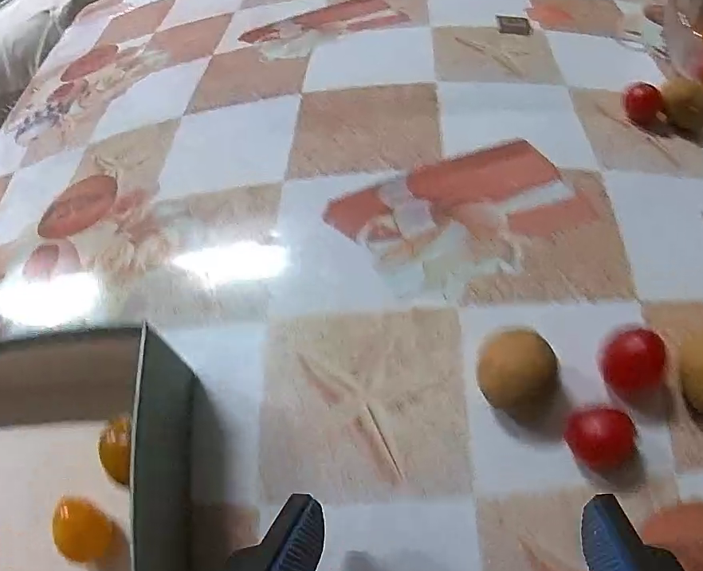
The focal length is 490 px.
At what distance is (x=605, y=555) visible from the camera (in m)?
0.082

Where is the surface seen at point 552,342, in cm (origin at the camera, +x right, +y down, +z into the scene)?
(6.5, 1.8, 15.0)

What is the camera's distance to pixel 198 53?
0.927 feet

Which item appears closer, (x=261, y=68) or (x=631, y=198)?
(x=631, y=198)

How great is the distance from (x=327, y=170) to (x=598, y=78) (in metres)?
0.151

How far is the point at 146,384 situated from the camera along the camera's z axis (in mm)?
129

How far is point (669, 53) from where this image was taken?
8.39 inches

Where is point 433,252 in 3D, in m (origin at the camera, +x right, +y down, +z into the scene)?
(0.029, -0.012, 0.174)

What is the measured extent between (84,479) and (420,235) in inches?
5.97

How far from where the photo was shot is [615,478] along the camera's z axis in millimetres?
124

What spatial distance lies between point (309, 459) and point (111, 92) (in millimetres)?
273

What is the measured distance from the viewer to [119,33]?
1.092ft

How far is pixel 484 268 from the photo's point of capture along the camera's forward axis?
0.168 metres

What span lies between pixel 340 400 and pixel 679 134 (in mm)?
202

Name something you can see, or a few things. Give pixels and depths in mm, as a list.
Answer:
- grey box [161,404]: 136 mm

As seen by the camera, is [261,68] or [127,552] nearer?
[127,552]

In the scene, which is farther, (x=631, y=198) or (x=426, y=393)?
(x=631, y=198)

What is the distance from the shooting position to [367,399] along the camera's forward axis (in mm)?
150
